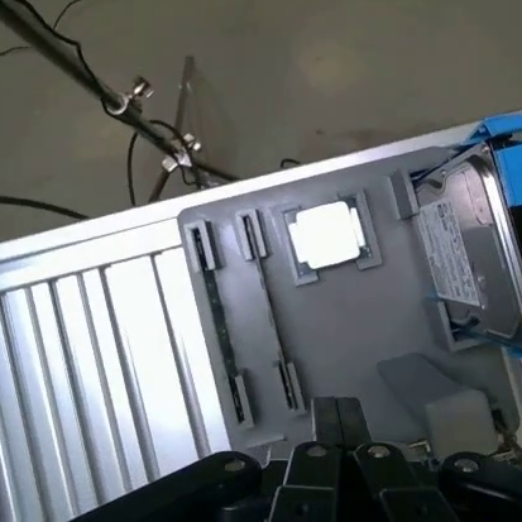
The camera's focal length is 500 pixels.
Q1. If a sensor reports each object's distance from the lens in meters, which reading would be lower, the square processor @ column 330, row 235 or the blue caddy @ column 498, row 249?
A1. the blue caddy

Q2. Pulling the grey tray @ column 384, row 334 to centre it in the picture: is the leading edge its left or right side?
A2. left

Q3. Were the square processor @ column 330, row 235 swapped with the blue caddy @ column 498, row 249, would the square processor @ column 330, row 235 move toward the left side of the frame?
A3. no

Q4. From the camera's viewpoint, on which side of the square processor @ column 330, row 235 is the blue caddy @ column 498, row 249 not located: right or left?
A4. left

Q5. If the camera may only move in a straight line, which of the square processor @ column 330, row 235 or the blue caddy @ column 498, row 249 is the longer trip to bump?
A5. the square processor

